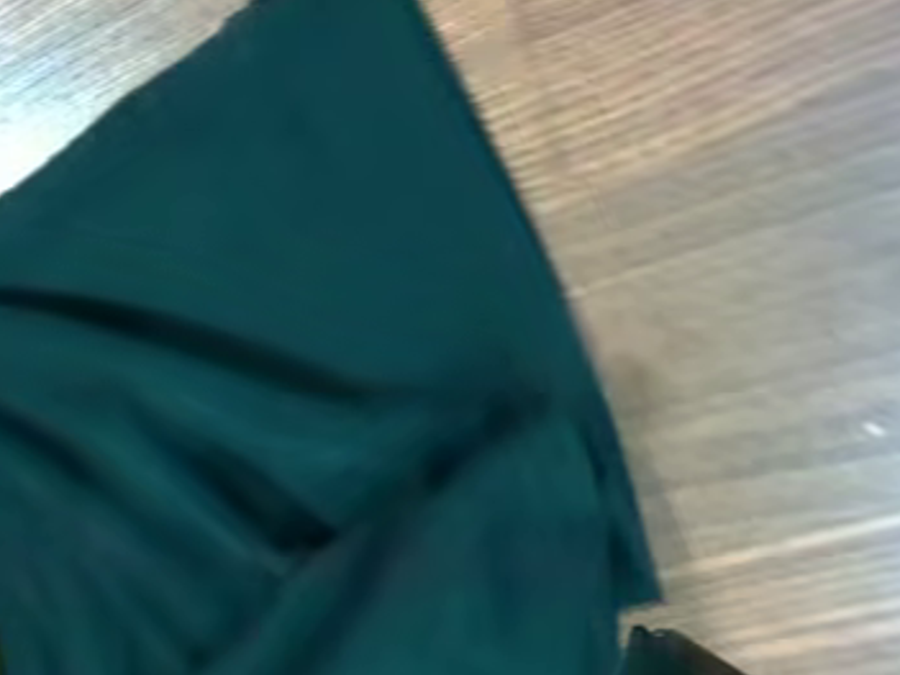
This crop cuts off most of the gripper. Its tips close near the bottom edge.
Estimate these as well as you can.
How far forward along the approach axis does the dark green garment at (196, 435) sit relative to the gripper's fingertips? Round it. About 19 cm along the axis.
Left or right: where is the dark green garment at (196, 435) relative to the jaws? From what I can see, left.
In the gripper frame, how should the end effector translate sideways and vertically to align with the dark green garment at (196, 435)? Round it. It's 5 cm to the left and 8 cm down in the gripper's frame.
